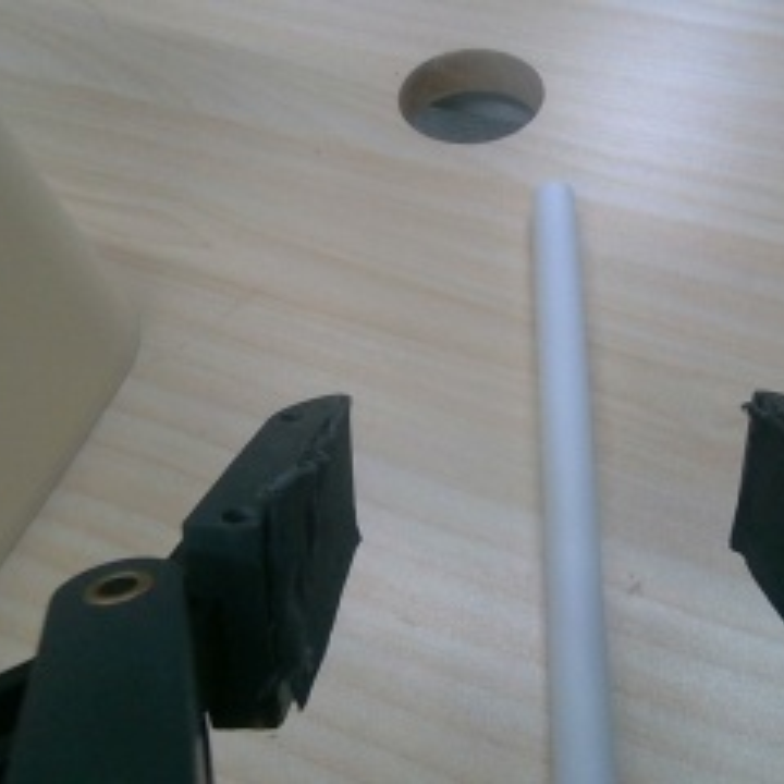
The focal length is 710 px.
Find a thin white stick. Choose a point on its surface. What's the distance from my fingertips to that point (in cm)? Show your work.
Where the fingertips would meet: pixel (538, 433), depth ≈ 11.2 cm
Thin white stick: pixel (560, 328), depth ≈ 18.6 cm
Forward = object depth − fingertip depth = 18.6 − 11.2 = 7.4 cm
Right of the fingertips ≈ 1.1 cm
Down from the fingertips ≈ -2.3 cm
Distance = √(forward² + right² + down²) = √(7.4² + 1.1² + (-2.3)²) = 7.8 cm
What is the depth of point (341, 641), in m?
0.156
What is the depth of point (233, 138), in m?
0.239
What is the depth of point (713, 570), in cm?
16.0
